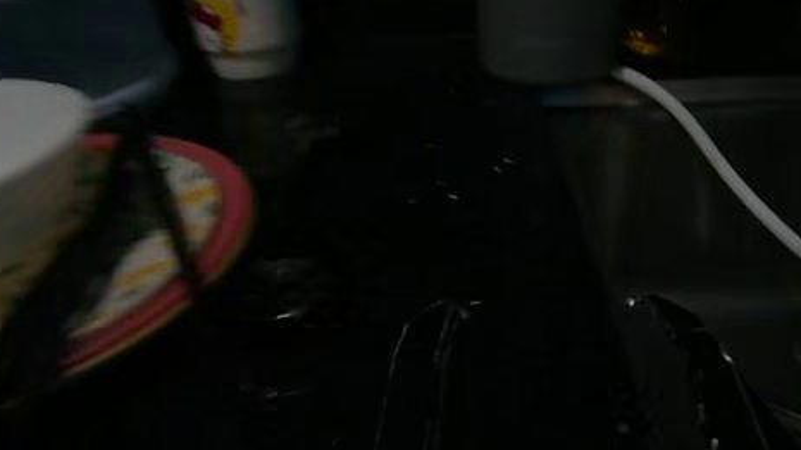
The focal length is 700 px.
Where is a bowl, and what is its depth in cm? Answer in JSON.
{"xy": [18, 173], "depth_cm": 25.6}
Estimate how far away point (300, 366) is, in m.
0.254
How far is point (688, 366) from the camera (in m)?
0.086
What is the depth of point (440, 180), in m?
0.390
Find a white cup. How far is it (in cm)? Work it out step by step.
Pixel: (243, 4)
Endpoints: (192, 21), (297, 11)
Apparent span = sqrt((297 - 192)^2 + (21 - 11)^2) = 105 px
Physical span ≈ 7.6 cm
Depth = focal length * physical span / apparent span = 700 * 7.6 / 105 = 50.7 cm
